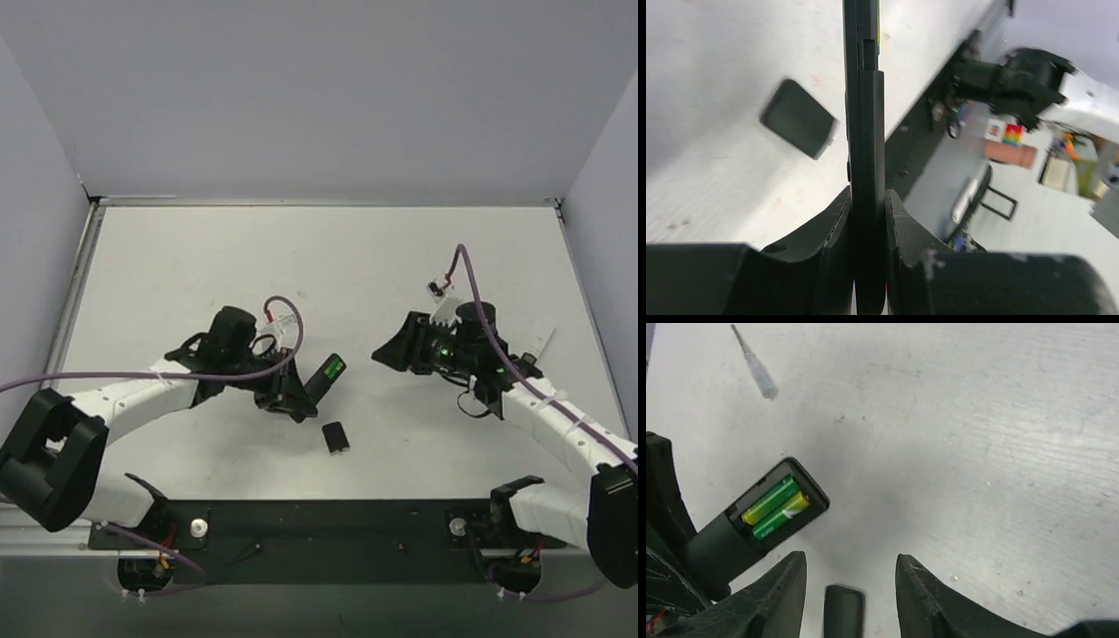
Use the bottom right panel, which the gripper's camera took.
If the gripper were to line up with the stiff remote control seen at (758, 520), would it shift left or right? Left.
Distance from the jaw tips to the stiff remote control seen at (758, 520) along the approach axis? 5.6 cm.
